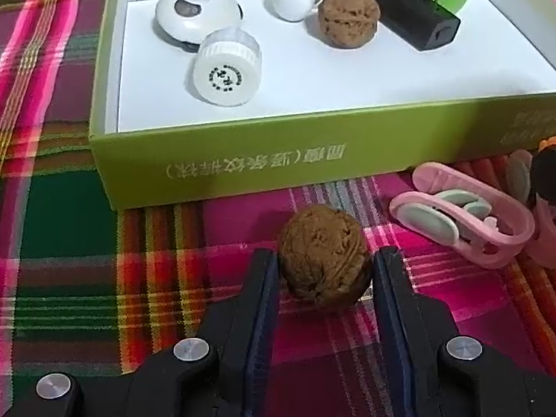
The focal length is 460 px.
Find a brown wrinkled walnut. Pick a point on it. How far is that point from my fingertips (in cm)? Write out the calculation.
Where the fingertips would meet: pixel (324, 263), depth ≈ 13.1 cm
Brown wrinkled walnut: pixel (322, 244), depth ≈ 11.3 cm
Forward = object depth − fingertip depth = 11.3 − 13.1 = -1.8 cm
Right of the fingertips ≈ 0.0 cm
Down from the fingertips ≈ -1.0 cm
Distance = √(forward² + right² + down²) = √((-1.8)² + 0.0² + (-1.0)²) = 2.1 cm
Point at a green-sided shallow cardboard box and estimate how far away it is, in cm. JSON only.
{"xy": [177, 163], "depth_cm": 13.7}
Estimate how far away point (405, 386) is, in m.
0.07
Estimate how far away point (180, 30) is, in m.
0.20
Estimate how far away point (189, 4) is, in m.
0.20
